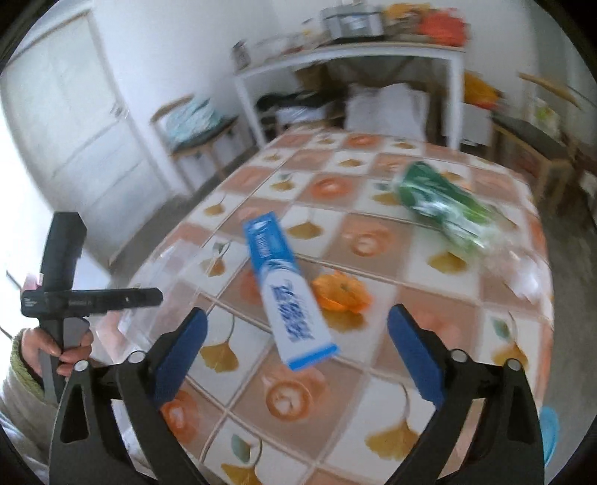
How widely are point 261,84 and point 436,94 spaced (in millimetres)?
1462

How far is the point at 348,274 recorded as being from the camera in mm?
252

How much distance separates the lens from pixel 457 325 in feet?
0.571

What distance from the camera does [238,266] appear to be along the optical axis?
0.992 ft

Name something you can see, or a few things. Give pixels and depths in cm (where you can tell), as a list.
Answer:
- orange peel [341, 295]: 21.7 cm
- green bottle [440, 201]: 21.8 cm
- toothpaste box [287, 295]: 21.3 cm
- white shelf table [354, 50]
- blue basket [548, 429]

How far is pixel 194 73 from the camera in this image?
4.108 ft

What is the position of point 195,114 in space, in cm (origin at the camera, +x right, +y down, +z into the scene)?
(-64.7, -85.5, 120.8)

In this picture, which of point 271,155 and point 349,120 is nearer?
point 271,155

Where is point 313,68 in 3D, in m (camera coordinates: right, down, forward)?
(0.135, -1.354, 1.355)

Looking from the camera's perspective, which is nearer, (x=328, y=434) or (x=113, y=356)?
(x=328, y=434)

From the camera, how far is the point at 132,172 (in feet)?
4.369

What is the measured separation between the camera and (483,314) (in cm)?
17.0

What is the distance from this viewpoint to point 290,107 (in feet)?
3.747

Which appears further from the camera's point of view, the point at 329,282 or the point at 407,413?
the point at 329,282

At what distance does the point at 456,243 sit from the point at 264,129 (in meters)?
1.809

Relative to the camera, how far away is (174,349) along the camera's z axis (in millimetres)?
77

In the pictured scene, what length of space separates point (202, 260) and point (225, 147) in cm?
165.6

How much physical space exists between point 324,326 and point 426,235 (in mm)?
180
